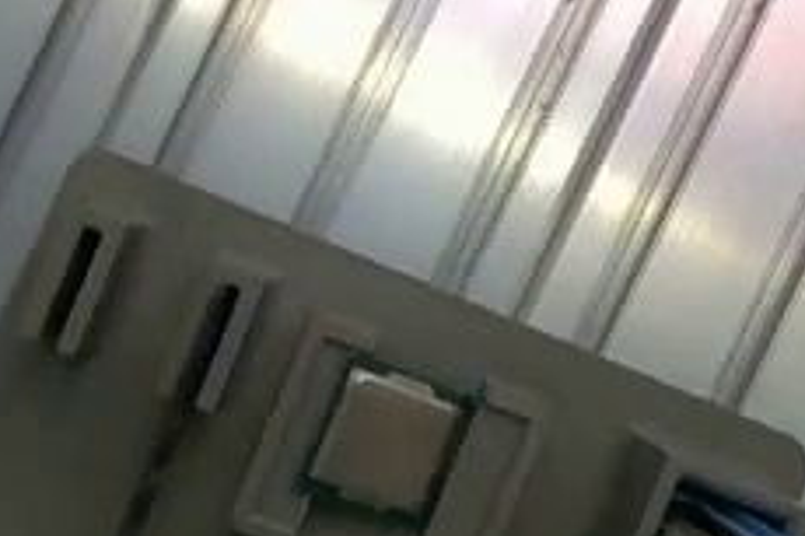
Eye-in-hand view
> How wide is the small processor chip at (383,439), for grasping purposes? Tell me briefly.
Roughly 3.0 cm.
> Distance of the small processor chip at (383,439) from the lens? Tell me briefly.
Estimated at 34.9 cm.
